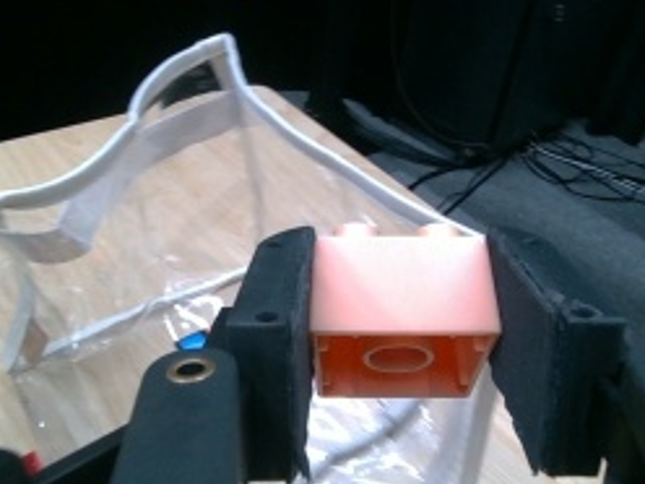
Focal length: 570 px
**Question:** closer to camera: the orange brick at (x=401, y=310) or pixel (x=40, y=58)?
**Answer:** orange brick at (x=401, y=310)

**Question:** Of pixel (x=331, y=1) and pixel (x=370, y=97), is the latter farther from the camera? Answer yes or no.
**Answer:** yes

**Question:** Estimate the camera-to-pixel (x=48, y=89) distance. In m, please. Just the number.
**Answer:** 1.06

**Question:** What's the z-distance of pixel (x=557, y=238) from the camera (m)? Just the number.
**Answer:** 1.53

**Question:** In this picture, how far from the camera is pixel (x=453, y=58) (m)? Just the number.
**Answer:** 1.52

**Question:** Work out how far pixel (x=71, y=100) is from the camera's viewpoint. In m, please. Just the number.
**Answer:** 1.11

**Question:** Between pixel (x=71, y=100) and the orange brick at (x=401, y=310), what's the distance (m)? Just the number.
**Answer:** 1.16

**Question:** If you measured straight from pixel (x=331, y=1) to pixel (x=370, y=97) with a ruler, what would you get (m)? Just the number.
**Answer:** 0.34

